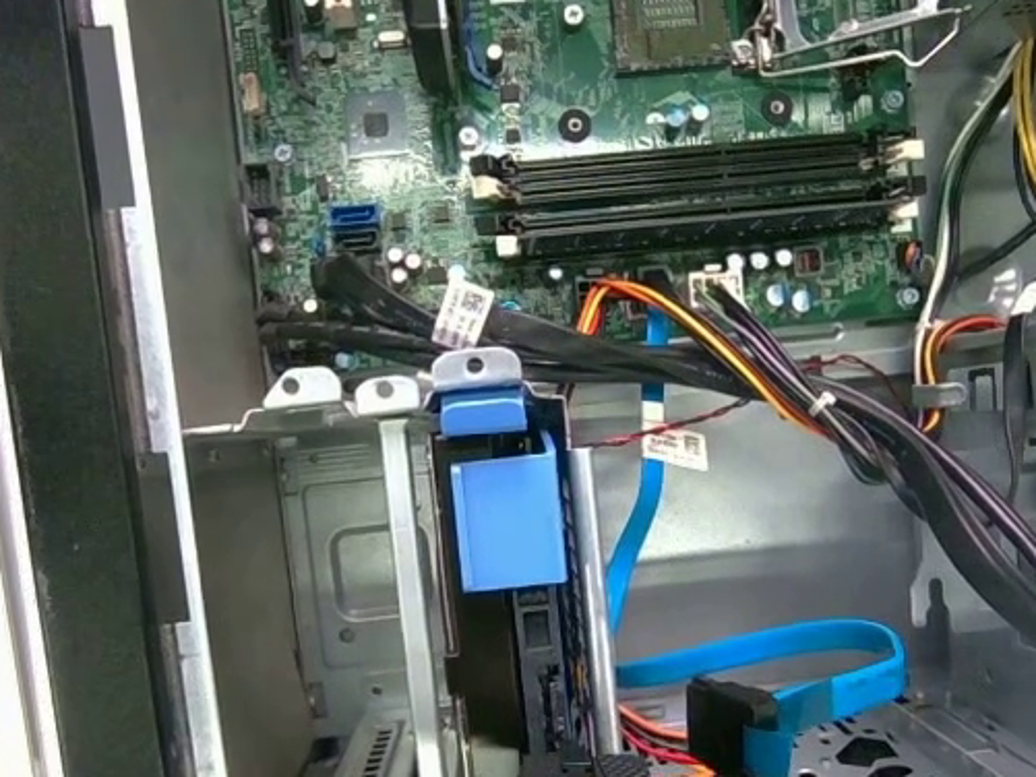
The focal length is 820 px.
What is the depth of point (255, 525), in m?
0.274
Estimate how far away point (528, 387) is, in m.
0.167
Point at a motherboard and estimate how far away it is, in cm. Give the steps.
Pixel: (524, 135)
Opposite edges: (242, 148), (919, 148)
Apparent span = 919 - 242 = 677 px
True span ≈ 23.9 cm
Distance from the camera = focal length * true span / apparent span = 820 * 23.9 / 677 = 28.9 cm
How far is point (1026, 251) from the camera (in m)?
0.312
